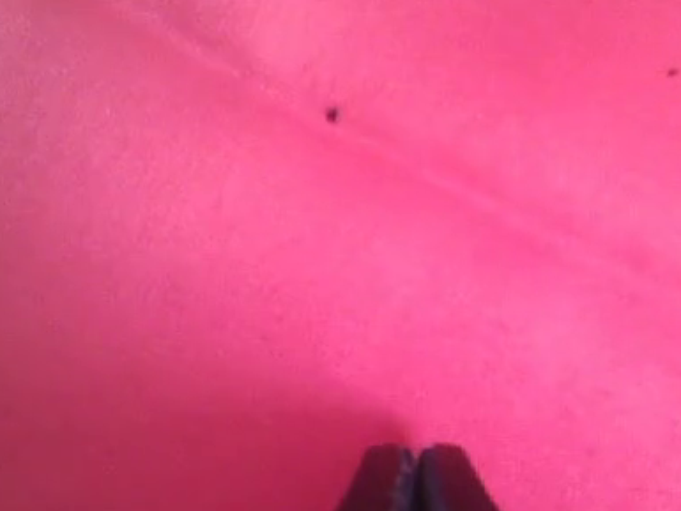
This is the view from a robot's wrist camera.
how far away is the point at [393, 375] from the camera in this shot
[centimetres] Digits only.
12.5

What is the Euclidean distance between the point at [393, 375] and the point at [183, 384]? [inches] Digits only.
1.2

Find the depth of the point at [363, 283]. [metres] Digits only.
0.128

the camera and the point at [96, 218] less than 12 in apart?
yes

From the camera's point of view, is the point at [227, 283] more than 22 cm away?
no

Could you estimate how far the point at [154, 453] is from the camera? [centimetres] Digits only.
12.7

